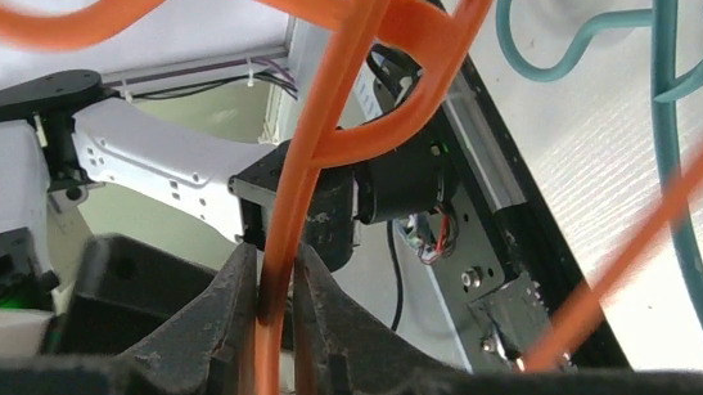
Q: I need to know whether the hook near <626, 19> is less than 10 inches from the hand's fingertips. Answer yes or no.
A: yes
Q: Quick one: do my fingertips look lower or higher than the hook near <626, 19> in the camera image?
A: lower
